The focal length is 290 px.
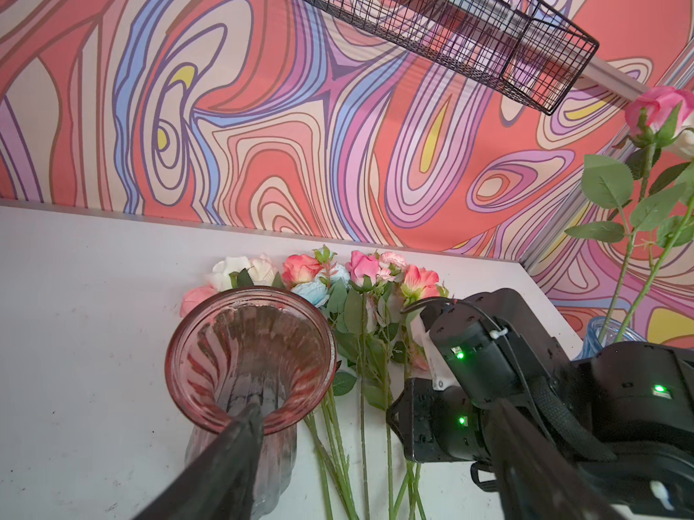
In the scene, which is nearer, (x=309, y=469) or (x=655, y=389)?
(x=655, y=389)

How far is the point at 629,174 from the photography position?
10.73 inches

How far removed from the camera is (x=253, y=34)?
0.44 meters

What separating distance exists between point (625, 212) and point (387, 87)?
1.318ft

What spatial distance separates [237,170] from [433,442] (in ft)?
1.69

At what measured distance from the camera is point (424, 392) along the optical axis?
0.867 feet

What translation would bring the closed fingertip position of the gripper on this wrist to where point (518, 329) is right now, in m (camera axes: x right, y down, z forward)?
(0.098, -0.009, 0.077)

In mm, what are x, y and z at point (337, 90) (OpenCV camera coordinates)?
(-14, -275, 503)

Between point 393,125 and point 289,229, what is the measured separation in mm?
297

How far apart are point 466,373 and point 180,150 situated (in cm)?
54.9

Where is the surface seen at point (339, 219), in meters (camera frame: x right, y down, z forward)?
(-0.014, -0.086, 0.661)

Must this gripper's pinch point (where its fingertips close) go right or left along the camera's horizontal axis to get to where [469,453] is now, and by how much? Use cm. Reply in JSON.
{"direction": "right", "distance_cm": 8.9}

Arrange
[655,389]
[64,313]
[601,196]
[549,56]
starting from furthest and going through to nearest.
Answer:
[549,56]
[64,313]
[601,196]
[655,389]

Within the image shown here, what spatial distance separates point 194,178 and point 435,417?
53.5 cm

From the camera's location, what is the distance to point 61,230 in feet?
1.60

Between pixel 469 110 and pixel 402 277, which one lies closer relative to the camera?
pixel 402 277

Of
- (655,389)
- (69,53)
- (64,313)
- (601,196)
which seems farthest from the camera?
(69,53)

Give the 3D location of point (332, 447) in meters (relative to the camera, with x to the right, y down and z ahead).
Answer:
(-0.015, 0.205, 0.346)

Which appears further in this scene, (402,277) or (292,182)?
(292,182)

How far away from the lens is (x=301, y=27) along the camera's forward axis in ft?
1.45

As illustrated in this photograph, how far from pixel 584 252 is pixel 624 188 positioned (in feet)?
1.80

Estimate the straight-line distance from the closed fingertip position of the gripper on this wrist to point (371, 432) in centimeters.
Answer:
33.2

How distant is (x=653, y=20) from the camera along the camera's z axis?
0.49 meters

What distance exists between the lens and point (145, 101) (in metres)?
0.47

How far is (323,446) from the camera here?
1.152ft

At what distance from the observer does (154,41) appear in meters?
0.43

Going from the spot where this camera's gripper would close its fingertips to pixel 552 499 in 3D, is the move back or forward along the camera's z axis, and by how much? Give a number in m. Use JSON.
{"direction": "back", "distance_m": 0.034}
